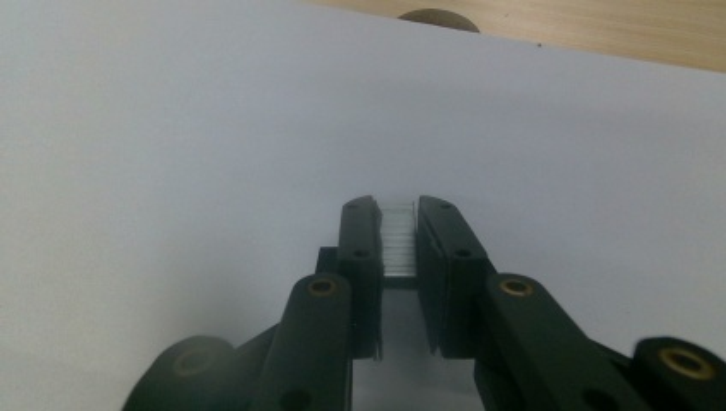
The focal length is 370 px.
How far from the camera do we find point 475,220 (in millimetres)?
118

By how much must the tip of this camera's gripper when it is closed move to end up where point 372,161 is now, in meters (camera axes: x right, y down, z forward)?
(-0.005, -0.021, 0.016)

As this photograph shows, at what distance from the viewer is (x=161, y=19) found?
0.552ft

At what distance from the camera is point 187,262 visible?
0.11 m

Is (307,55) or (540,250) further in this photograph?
(307,55)

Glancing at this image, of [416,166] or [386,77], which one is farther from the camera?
[386,77]

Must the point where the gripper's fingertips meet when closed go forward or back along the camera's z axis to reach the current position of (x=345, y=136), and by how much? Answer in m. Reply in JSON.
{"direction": "forward", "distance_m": 0.022}

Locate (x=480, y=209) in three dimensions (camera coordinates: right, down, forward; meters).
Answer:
(0.038, 0.002, 0.119)

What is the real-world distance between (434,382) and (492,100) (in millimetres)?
103

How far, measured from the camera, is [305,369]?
0.05m

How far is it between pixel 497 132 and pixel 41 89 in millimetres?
179

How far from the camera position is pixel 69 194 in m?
0.12

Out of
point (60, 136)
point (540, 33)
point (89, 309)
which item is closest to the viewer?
point (89, 309)

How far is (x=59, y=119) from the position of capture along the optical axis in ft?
0.46

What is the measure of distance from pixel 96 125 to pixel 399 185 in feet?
0.38

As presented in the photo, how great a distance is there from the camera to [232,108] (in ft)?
0.47

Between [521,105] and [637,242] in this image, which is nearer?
[637,242]

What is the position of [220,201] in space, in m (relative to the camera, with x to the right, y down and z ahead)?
(-0.047, -0.001, 0.122)

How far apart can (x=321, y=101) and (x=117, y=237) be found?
83 mm

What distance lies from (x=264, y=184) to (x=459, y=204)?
0.213 feet

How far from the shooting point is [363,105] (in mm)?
142

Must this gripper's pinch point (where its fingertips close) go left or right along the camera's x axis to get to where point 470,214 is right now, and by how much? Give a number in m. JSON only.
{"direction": "right", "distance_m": 0.025}

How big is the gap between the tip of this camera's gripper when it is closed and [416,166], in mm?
27

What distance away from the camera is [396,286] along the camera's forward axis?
8.8cm

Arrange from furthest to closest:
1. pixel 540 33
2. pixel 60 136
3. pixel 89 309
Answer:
pixel 540 33, pixel 60 136, pixel 89 309

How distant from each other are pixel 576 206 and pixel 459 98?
0.06 m

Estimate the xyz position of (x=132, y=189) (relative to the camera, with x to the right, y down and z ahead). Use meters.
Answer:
(-0.078, -0.005, 0.125)
